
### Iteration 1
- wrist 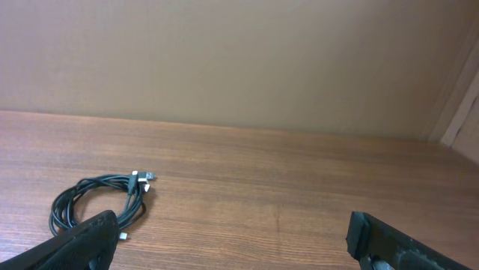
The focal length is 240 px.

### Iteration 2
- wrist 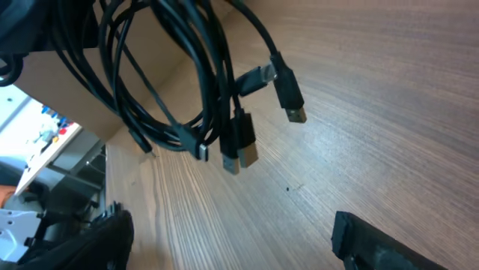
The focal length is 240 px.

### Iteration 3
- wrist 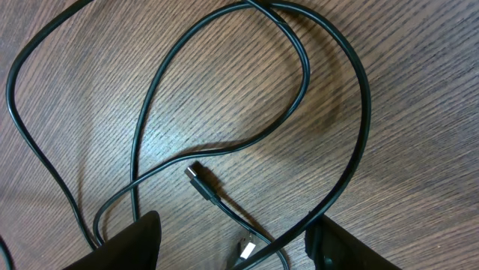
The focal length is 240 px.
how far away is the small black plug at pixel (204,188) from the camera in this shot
Estimated at 144 mm.
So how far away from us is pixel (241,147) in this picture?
I'd estimate 135 mm.
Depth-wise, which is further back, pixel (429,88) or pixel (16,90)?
I'd go with pixel (16,90).
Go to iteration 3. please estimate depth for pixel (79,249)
It's 202 mm away.
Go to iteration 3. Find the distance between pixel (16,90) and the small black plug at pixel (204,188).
approx 153 mm
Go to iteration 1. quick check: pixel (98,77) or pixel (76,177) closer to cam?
The nearer one is pixel (76,177).
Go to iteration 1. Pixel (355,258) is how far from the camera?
Somewhere near 92 mm.
